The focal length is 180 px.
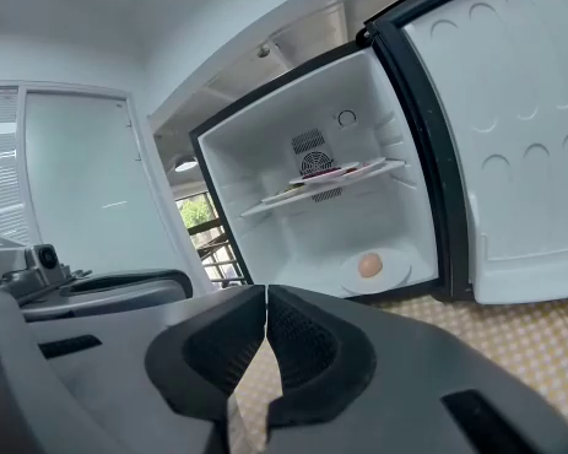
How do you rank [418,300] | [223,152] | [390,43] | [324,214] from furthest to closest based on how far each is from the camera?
1. [324,214]
2. [223,152]
3. [418,300]
4. [390,43]

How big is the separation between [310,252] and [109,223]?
4.565 feet

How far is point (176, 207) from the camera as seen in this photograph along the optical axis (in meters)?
1.50

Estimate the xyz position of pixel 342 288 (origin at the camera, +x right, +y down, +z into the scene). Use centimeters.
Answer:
(12.6, 13.4, 39.3)

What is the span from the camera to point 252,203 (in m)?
0.48

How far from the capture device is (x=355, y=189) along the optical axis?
48.9 centimetres

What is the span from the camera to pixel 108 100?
38.47 inches

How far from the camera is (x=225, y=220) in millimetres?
400

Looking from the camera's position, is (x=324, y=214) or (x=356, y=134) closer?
(x=356, y=134)

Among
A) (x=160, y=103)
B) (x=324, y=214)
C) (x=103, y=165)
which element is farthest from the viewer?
(x=160, y=103)

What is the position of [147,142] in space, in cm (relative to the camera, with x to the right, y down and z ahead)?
(-123.5, -73.0, 131.0)

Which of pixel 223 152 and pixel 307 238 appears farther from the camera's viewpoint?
pixel 307 238

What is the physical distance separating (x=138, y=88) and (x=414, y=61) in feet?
7.31

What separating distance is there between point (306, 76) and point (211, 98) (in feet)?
12.25

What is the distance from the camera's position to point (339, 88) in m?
0.31

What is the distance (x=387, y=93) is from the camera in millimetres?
228

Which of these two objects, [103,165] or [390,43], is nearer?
[390,43]

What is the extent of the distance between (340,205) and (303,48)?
409.7 centimetres

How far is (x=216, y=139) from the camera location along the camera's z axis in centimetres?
36.6

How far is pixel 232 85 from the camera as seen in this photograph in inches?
109.28

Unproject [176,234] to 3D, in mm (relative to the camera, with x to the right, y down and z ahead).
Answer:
(-929, 92, 1465)

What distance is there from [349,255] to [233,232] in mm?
309

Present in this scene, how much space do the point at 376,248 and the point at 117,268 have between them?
1521 millimetres
